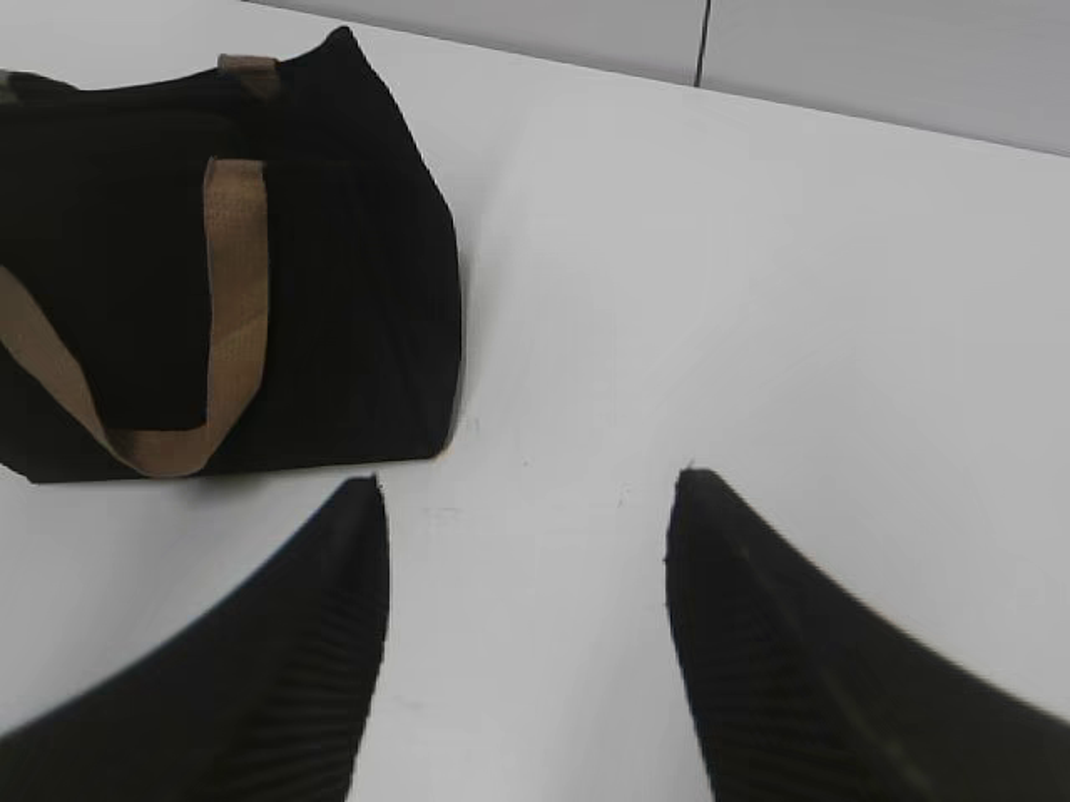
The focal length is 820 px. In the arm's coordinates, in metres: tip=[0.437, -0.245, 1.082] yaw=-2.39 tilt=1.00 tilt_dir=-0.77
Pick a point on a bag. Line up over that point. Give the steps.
Bag: pixel (336, 283)
Spot straight below the gripper: (571, 785)
Gap right in the image ≈ -0.097 m
Gap up in the image ≈ 0.193 m
Image right, in the arm's axes = (cos(yaw), sin(yaw)) = (cos(-2.39), sin(-2.39)) = (-0.731, -0.683)
Image up, in the arm's axes = (-sin(yaw), cos(yaw)) = (0.683, -0.731)
Move = gap right × image right + gap up × image up = -0.097 × (-0.731, -0.683) + 0.193 × (0.683, -0.731) = (0.203, -0.075) m
Goal = tip + move = (0.437, -0.245) + (0.203, -0.075) = (0.640, -0.320) m
Length of the move = √(0.203² + (-0.075)²) = 0.216 m
Lined up to begin with (within 0.02 m)? 0.216 ≥ 0.02, so no
